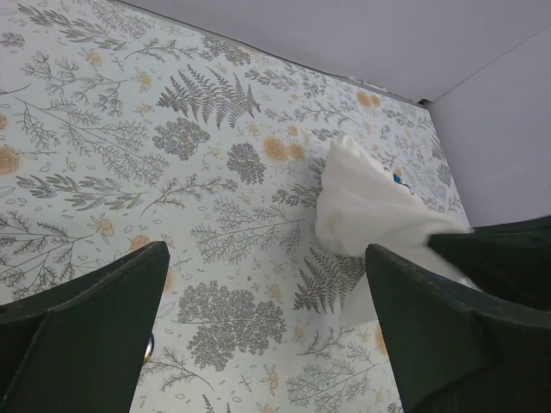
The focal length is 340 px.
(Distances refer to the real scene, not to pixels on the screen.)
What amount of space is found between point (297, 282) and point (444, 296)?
35.1cm

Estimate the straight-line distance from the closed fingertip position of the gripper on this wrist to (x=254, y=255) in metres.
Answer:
0.26

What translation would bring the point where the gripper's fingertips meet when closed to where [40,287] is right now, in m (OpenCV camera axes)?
(-0.192, 0.048, 0.133)

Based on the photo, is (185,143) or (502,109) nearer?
(185,143)

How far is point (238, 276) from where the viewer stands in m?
0.39

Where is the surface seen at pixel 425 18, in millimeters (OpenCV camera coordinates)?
(280, -341, 594)

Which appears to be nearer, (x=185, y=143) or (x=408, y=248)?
(x=408, y=248)

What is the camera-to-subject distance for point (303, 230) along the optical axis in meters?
0.47

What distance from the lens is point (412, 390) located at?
0.10 m

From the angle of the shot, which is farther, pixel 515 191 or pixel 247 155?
pixel 515 191

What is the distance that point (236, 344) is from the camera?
1.177ft

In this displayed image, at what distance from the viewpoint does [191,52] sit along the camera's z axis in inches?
18.43

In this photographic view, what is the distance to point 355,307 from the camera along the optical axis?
0.41 metres

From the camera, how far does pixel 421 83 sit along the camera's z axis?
0.78 metres

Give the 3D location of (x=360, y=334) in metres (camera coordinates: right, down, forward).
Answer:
(0.125, 0.170, 0.458)

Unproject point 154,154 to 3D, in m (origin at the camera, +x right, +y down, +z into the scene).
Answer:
(-0.130, -0.063, 0.383)

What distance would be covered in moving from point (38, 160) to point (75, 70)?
11.8 cm

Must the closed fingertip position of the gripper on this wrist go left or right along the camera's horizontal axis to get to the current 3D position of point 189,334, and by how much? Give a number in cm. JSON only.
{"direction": "left", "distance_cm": 7.8}

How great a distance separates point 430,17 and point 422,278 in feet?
2.16

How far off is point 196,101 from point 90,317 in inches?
15.72

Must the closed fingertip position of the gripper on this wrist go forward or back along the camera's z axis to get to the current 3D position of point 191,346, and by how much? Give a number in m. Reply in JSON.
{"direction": "forward", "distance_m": 0.183}

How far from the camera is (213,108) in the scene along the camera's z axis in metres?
0.46

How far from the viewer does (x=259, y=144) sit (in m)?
0.48

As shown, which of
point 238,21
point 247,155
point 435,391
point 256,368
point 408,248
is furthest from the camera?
point 238,21

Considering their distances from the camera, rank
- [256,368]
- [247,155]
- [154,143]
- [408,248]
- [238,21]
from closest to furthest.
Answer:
[408,248], [256,368], [154,143], [247,155], [238,21]

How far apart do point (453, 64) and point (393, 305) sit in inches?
31.48

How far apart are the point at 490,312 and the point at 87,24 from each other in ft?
1.57
